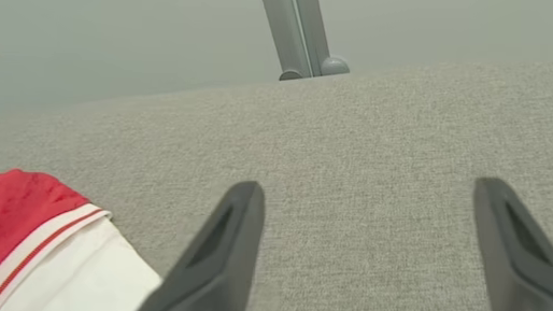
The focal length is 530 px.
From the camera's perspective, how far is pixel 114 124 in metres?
0.429

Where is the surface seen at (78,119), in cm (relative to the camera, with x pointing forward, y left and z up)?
(45.5, 15.8, 2.8)

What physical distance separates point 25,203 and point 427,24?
53.5cm

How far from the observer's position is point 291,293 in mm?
234

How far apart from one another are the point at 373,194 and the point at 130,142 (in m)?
0.195

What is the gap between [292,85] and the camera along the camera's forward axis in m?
0.421

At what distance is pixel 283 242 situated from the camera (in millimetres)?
260

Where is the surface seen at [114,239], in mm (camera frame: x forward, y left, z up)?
(288, 82, -44)

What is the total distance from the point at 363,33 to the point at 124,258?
52.0 cm

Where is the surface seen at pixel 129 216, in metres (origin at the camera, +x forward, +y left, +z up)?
(0.310, 0.080, -0.035)

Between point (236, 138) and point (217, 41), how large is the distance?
0.418 m

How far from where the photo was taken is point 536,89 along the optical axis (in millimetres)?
328

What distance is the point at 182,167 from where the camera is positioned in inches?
13.46

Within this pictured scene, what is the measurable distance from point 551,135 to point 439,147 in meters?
0.062

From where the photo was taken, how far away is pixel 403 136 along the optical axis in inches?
12.30

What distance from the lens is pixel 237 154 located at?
1.116 ft

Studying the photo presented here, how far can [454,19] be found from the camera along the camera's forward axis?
0.664 meters
